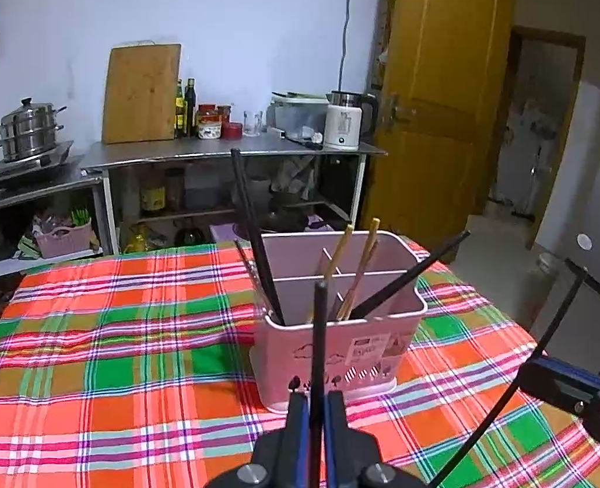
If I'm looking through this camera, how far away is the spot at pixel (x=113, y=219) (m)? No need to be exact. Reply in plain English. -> Roughly 1.17m from the viewpoint.
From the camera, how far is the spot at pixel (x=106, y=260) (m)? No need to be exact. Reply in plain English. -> The camera is 0.54m from the spot at pixel (x=106, y=260).
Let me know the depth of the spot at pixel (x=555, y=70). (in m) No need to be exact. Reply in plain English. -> That's 2.49m.
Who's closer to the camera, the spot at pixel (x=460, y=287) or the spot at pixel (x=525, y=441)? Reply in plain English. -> That would be the spot at pixel (x=525, y=441).
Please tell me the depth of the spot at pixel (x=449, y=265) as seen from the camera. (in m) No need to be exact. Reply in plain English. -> 2.18m from the camera.
